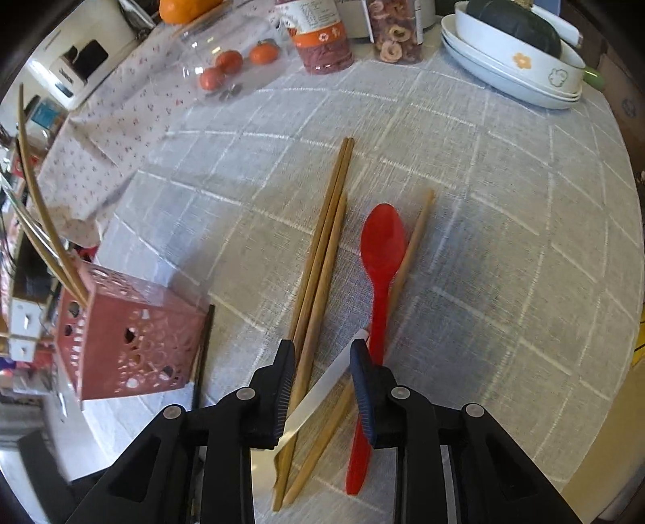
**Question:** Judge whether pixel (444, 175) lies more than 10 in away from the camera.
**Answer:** No

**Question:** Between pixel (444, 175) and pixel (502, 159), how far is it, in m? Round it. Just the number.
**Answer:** 0.06

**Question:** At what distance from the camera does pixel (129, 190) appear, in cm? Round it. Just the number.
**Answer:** 26

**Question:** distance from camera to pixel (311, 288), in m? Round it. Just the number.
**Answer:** 0.15

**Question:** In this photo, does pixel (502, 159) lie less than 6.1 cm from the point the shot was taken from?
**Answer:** No

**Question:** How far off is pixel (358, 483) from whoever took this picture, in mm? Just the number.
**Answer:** 121

